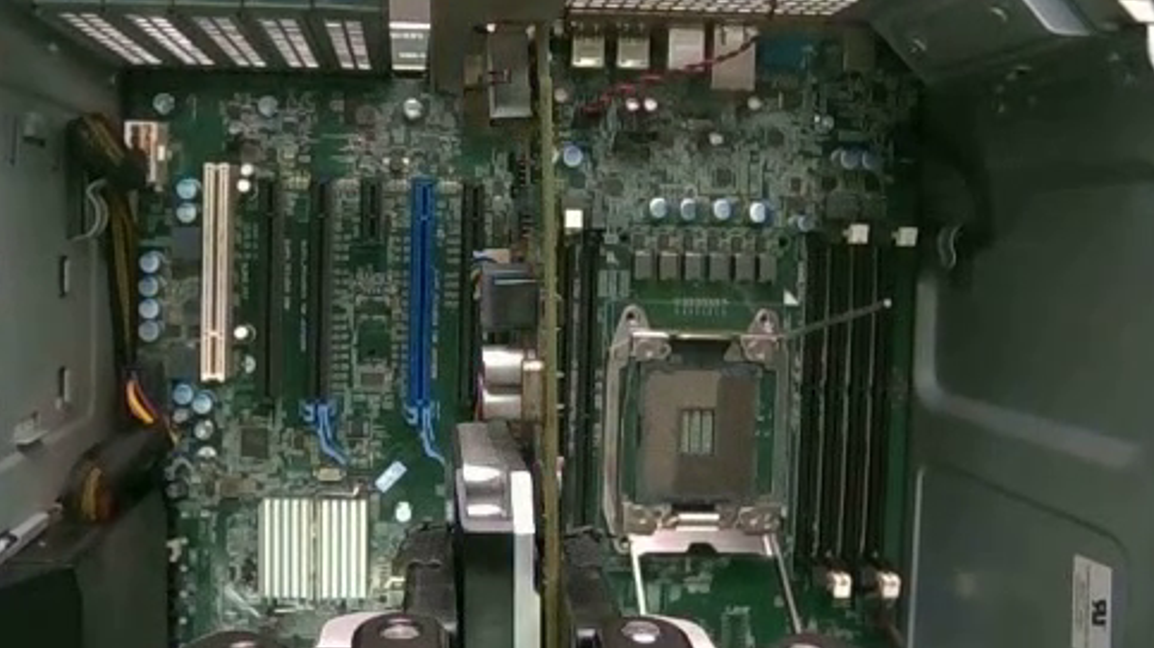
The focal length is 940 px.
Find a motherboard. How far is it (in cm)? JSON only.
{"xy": [340, 288], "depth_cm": 38.3}
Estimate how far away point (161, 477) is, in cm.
36.2
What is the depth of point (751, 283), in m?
0.39
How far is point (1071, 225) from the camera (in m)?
0.30
